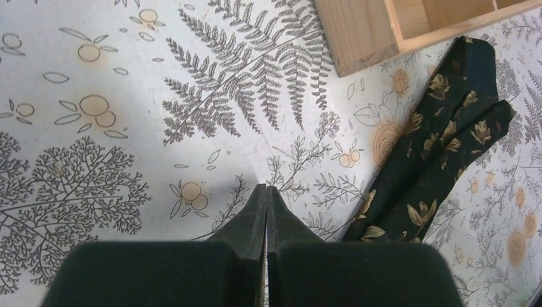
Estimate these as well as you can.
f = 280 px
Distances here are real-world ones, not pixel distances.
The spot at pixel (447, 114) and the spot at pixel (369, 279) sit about 10.1 in from each other.
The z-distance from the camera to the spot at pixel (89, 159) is 4.8 in.
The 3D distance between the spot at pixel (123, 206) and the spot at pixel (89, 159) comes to 1.0 in.
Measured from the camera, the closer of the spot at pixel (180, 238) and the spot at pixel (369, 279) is the spot at pixel (369, 279).
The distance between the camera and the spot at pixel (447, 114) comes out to 9.3 in.
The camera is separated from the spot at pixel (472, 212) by 10.3 in.
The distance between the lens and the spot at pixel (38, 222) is 4.5 in.
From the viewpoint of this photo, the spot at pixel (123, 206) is 5.0 in away.
